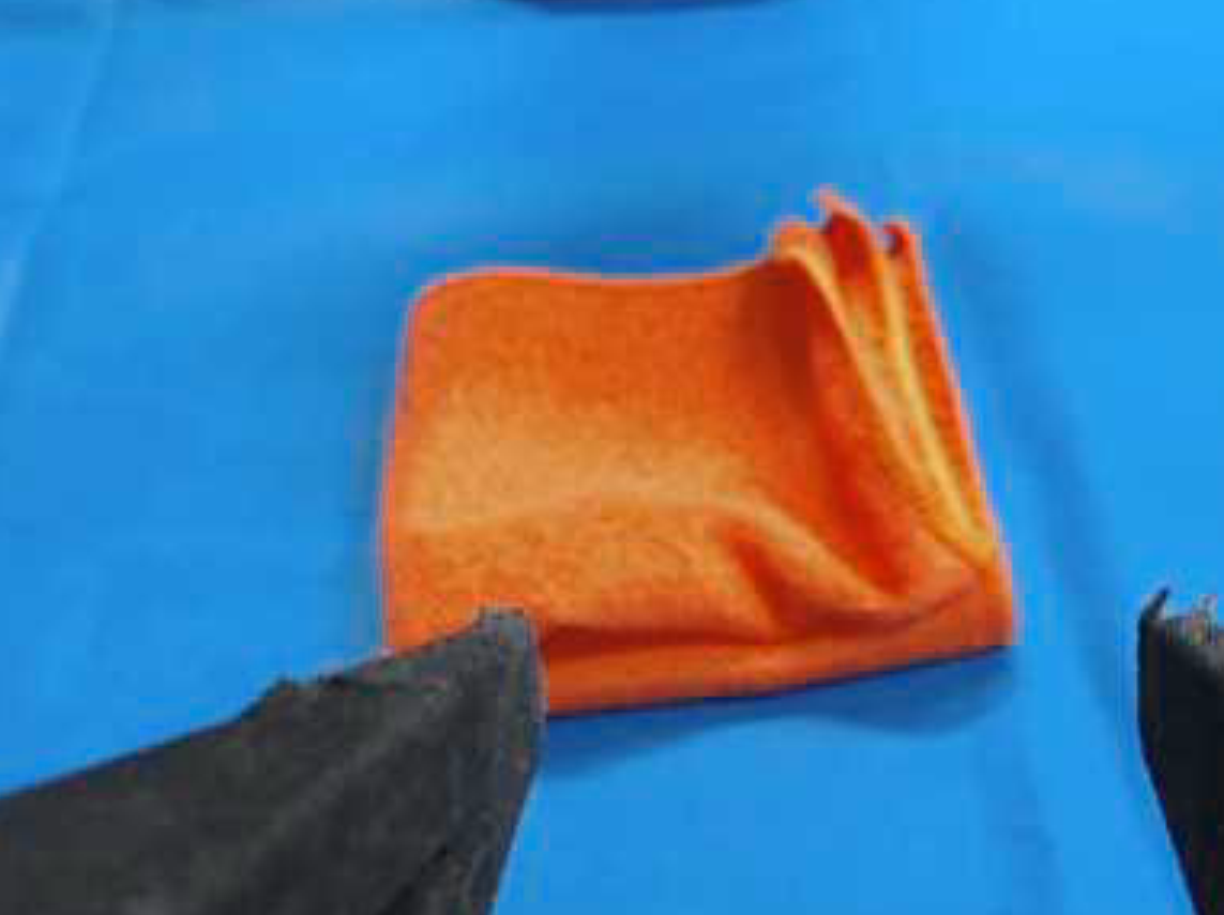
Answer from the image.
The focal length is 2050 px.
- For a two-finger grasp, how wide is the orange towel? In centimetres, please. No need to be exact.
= 14
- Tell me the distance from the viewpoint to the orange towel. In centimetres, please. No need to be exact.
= 49
